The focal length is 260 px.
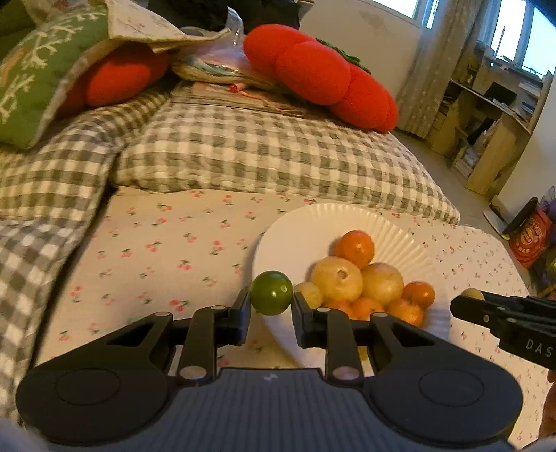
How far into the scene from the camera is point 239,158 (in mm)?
324

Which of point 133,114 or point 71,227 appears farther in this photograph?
point 133,114

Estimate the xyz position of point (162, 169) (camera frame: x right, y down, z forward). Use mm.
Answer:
(-136, -87, 301)

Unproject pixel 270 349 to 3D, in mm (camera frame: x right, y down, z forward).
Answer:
(1, 98, 212)

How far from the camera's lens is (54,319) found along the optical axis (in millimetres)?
176

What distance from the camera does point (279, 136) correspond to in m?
0.348

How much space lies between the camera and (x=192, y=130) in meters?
0.316

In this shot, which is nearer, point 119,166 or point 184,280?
point 184,280

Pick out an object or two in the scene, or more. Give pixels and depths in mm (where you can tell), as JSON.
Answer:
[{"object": "grey checked quilt", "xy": [264, 149], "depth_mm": 333}, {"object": "small green fruit", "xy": [272, 293], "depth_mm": 143}, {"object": "white paper plate", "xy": [295, 229], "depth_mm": 268}, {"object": "green cushion", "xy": [42, 80]}]

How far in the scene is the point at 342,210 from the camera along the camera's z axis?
29.6 cm

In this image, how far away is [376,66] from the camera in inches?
68.16

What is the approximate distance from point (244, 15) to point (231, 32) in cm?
43.6

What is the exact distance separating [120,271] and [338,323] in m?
0.228

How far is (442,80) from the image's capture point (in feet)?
4.970

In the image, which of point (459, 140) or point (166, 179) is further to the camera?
point (459, 140)

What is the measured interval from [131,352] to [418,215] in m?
0.461

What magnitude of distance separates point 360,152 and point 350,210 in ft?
0.451

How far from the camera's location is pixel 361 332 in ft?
0.310
